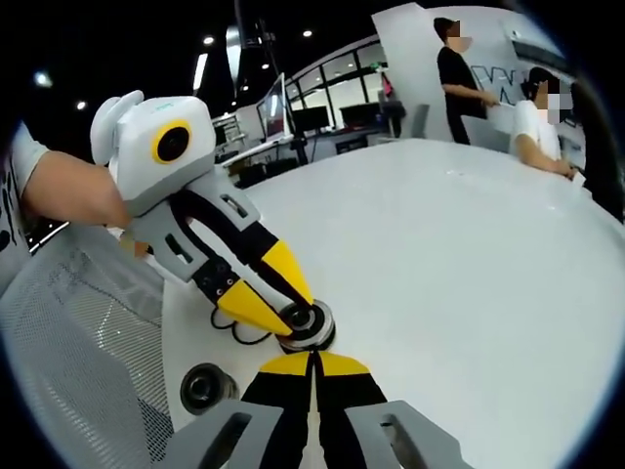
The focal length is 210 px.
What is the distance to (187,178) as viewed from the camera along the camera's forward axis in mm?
99

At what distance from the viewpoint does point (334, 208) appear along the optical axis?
0.969ft

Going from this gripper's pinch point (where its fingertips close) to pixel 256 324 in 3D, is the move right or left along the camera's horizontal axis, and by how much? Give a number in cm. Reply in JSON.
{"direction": "left", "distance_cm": 4.0}

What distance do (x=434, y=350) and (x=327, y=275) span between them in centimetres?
11.2

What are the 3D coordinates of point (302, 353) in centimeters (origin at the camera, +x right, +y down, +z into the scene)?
(-0.7, 5.6, 10.0)

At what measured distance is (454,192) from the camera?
25.4 centimetres

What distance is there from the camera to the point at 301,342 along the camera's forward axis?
122mm

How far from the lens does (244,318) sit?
0.383 feet

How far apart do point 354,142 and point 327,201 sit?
1.647 metres

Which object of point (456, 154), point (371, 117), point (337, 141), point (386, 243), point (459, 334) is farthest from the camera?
point (371, 117)

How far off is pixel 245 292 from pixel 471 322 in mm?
153

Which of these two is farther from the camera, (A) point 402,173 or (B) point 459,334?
(A) point 402,173

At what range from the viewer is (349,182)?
38.1cm

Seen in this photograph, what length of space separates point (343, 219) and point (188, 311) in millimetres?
217

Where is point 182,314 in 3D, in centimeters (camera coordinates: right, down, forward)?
(-14.6, 7.2, 18.7)

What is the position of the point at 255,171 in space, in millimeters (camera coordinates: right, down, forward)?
(-656, -850, 2117)

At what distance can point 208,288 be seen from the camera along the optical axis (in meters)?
0.113

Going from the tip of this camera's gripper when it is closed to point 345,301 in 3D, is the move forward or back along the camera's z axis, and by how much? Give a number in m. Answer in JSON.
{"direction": "forward", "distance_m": 0.032}

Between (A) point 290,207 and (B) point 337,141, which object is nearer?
(A) point 290,207

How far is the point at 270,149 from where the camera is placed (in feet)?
1.910

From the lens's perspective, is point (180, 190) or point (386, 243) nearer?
point (180, 190)

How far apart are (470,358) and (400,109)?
2.116m

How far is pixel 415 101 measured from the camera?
1308 mm

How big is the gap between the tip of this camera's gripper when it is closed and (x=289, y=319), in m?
0.027

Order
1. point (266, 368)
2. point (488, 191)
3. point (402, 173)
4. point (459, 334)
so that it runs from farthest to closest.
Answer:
point (402, 173) → point (488, 191) → point (459, 334) → point (266, 368)

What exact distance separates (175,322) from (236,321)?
0.280 ft

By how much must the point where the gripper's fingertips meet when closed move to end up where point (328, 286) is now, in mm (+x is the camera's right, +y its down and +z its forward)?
(8, -29, 49)
